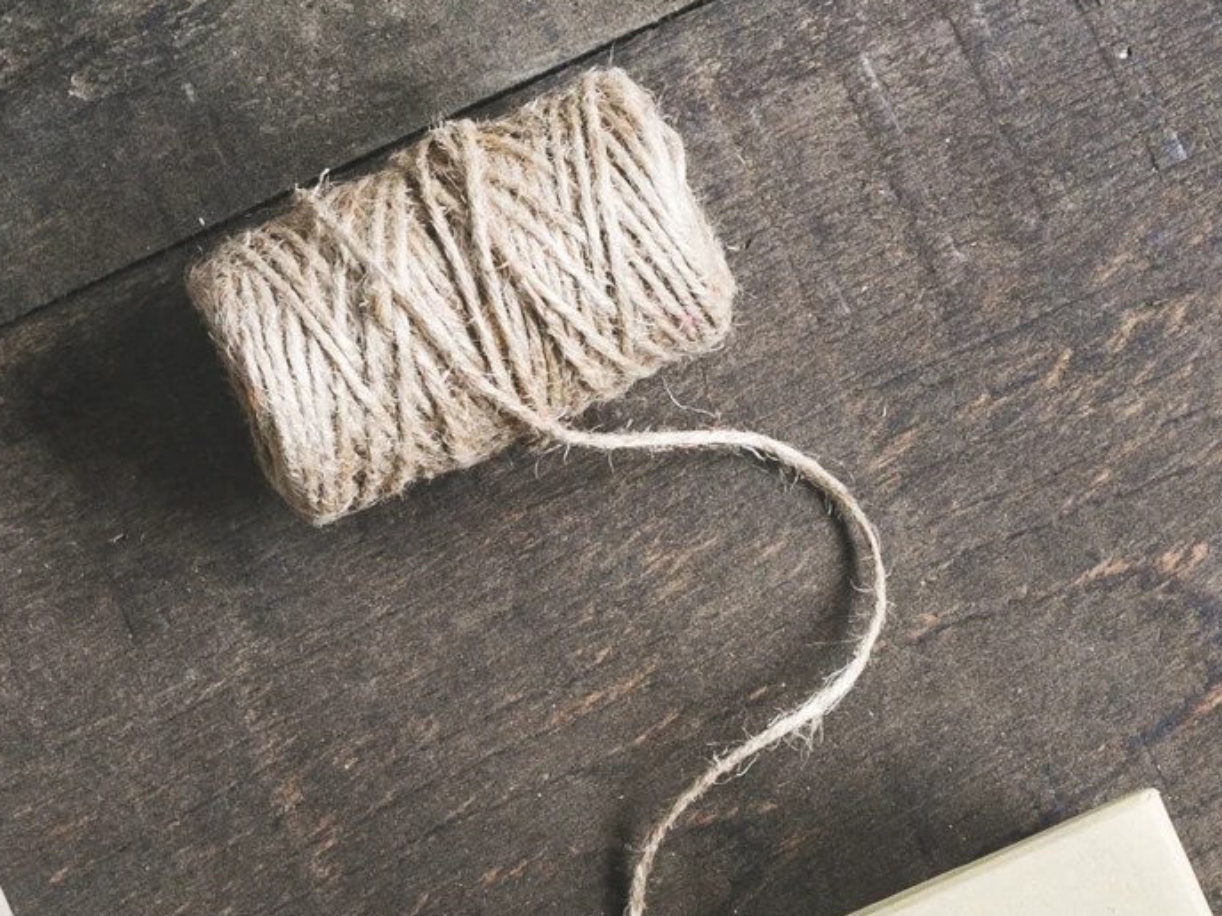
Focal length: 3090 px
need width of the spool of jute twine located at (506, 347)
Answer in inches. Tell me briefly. Around 4.0 in across.
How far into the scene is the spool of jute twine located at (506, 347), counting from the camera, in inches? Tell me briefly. About 24.7 in from the camera.
